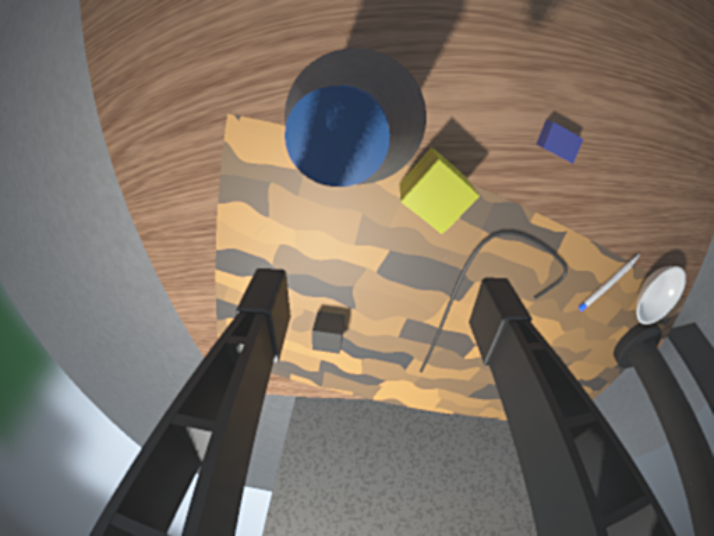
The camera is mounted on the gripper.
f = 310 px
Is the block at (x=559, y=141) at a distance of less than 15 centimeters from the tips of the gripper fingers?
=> No.
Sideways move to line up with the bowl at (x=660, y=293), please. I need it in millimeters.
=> 405 millimeters to the right.
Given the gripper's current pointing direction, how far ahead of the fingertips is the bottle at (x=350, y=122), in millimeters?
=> About 11 millimeters.
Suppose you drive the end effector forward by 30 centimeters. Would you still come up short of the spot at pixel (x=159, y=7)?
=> No.
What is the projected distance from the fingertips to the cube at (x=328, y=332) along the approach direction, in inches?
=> About 6.2 inches.
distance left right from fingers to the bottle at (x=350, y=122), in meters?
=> 0.010 meters to the left.
